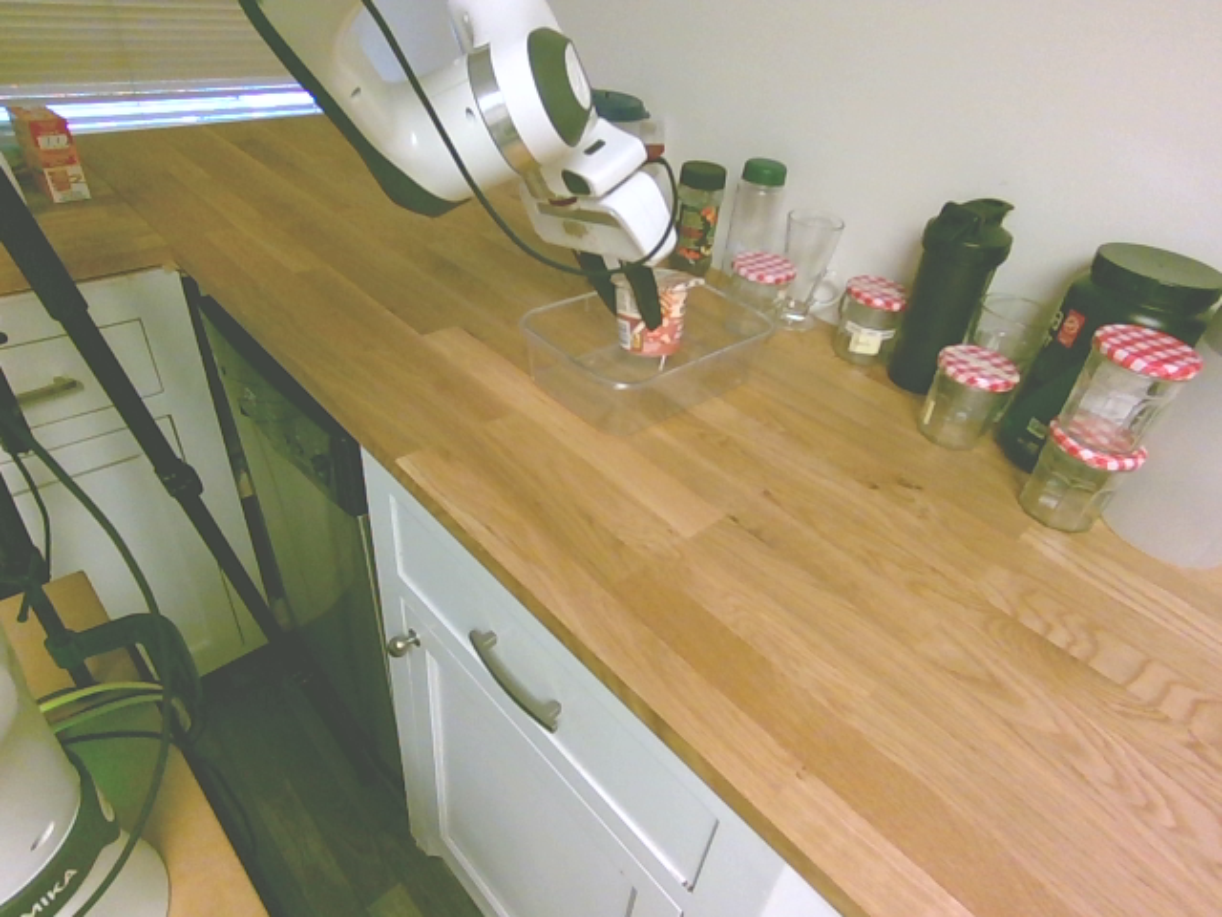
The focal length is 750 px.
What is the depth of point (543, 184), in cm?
67.7
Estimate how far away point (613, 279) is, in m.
0.813
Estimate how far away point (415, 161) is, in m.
0.564
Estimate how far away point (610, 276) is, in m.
0.808
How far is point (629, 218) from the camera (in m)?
0.650
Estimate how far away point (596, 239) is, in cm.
72.8
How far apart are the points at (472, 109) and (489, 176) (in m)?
0.053
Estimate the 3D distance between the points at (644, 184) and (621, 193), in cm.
2.3
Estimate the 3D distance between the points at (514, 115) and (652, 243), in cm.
17.4
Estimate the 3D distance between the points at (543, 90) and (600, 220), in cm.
17.0
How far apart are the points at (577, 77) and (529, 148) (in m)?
0.066
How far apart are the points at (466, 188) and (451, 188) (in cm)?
1.2
